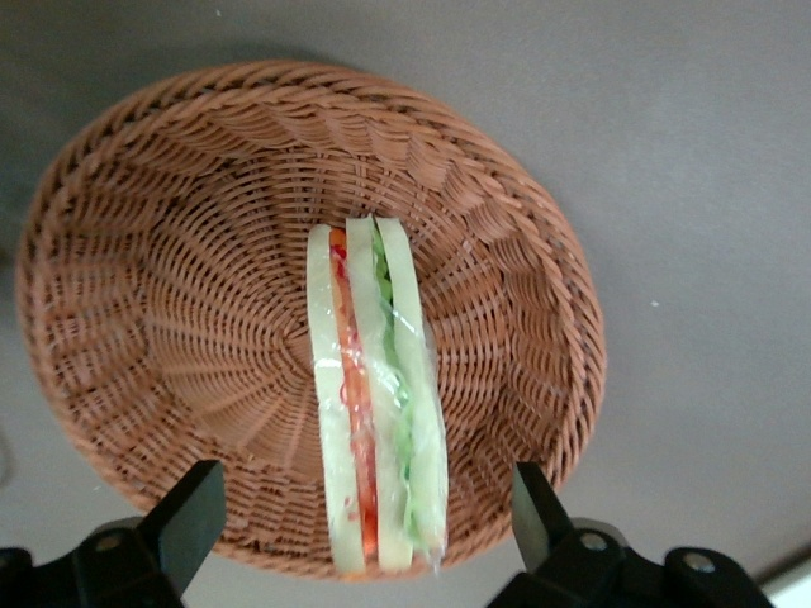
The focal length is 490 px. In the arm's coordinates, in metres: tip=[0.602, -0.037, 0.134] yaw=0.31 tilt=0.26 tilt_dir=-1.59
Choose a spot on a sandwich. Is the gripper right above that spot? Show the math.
Sandwich: pixel (373, 418)
Where the gripper would land: (386, 402)
Error right in the picture ≈ -0.005 m
Error up in the picture ≈ -0.006 m
Picture right, in the arm's axes = (cos(yaw), sin(yaw)) = (cos(0.31), sin(0.31)) = (0.952, 0.305)
Picture up, in the arm's axes = (-sin(yaw), cos(yaw)) = (-0.305, 0.952)
Move = error right * picture right + error up * picture up = -0.005 * (0.952, 0.305) + (-0.006) * (-0.305, 0.952) = (-0.003, -0.007) m
Goal = tip + move = (0.602, -0.037) + (-0.003, -0.007) = (0.599, -0.044) m
Distance to move = sqrt((-0.003)^2 + (-0.007)^2) = 0.008 m
Lined up (within 0.02 m)? 0.008 < 0.02, so yes
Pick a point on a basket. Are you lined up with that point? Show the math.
Basket: pixel (151, 291)
Where the gripper would land: (386, 402)
Error right in the picture ≈ -0.144 m
Error up in the picture ≈ 0.013 m
Picture right, in the arm's axes = (cos(yaw), sin(yaw)) = (cos(0.31), sin(0.31)) = (0.952, 0.305)
Picture up, in the arm's axes = (-sin(yaw), cos(yaw)) = (-0.305, 0.952)
Move = error right * picture right + error up * picture up = -0.144 * (0.952, 0.305) + 0.013 * (-0.305, 0.952) = (-0.141, -0.032) m
Goal = tip + move = (0.602, -0.037) + (-0.141, -0.032) = (0.461, -0.069) m
Distance to move = sqrt((-0.141)^2 + (-0.032)^2) = 0.145 m
Lined up (within 0.02 m)? 0.145 >= 0.02, so no
